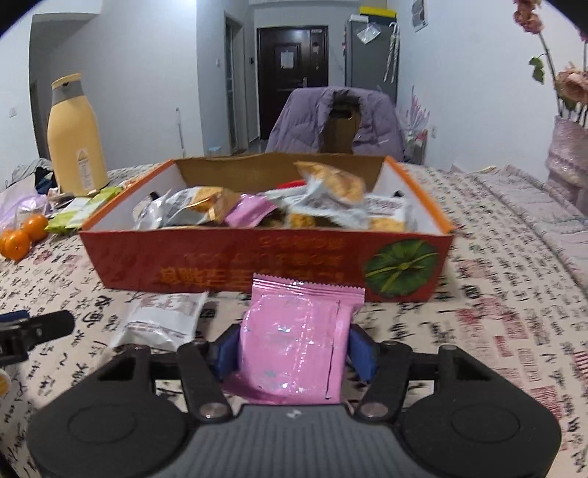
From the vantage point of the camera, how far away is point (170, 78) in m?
2.062

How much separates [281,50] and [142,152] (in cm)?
288.1

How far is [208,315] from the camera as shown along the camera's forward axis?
214 millimetres

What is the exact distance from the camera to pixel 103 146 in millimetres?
2471

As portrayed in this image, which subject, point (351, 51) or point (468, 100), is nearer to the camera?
point (468, 100)

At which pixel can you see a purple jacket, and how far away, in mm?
[380, 122], 994 mm

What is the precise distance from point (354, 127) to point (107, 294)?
1103 mm

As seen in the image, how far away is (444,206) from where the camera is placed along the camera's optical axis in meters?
0.392

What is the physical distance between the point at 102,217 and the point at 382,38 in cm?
312.6

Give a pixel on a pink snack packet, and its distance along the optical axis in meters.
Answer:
[294, 335], 0.131 meters

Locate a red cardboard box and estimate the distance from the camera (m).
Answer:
(220, 261), 0.203 m

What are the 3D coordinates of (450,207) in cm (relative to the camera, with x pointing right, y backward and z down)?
(25.6, -39.2, -9.6)

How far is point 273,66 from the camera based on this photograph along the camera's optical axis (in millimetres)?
3668

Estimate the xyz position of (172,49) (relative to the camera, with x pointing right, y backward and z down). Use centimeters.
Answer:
(-121.4, -185.9, -214.4)

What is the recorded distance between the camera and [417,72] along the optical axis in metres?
1.668

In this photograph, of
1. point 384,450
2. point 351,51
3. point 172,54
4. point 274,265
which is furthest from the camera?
point 351,51

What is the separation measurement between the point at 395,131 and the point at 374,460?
122.4 centimetres

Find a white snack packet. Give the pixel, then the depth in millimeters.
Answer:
(161,318), 187 millimeters

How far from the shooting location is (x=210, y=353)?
9.5cm

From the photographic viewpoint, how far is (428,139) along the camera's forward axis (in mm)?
1654

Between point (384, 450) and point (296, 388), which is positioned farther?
point (296, 388)
